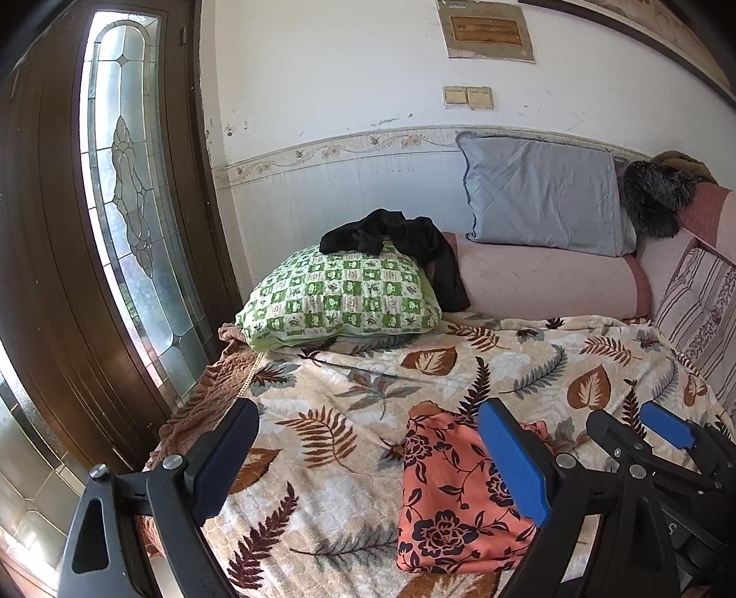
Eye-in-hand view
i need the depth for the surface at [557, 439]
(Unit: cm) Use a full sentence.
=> The range from the camera to the surface at [557, 439] is 40.6 cm.
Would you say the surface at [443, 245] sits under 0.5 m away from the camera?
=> nope
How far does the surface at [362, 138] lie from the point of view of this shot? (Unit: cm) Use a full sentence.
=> Seen from the camera, the surface at [362, 138] lies at a depth of 95.1 cm.
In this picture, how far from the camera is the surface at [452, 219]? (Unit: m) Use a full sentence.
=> Looking through the camera, the surface at [452, 219] is about 0.994 m away.
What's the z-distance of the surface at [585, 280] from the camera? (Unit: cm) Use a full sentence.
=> In this image, the depth of the surface at [585, 280] is roughly 70.1 cm.
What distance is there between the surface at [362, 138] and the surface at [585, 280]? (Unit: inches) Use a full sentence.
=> The vector from the surface at [362, 138] to the surface at [585, 280] has a length of 35.2 in.
